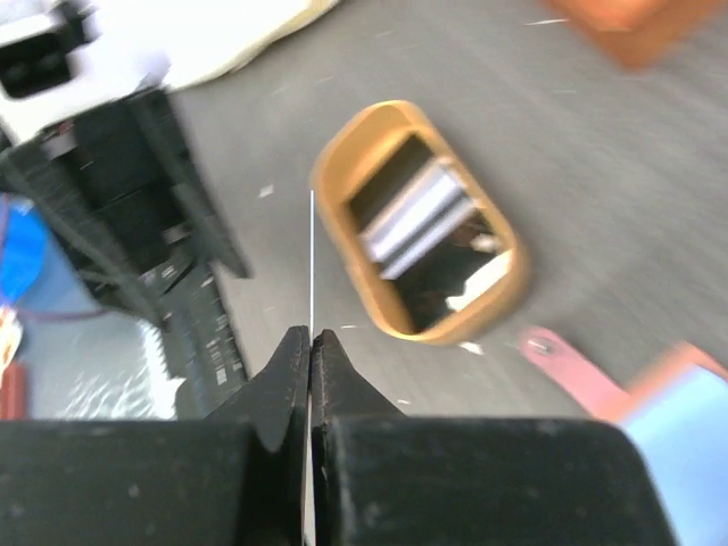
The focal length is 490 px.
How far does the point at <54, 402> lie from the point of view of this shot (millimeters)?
About 667mm
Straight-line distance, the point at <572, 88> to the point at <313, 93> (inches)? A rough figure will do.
About 10in
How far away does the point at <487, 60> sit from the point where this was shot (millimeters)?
About 387mm
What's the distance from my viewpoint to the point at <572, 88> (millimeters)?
About 342mm
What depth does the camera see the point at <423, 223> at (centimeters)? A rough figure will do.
About 37cm
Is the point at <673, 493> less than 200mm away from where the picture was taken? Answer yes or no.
No
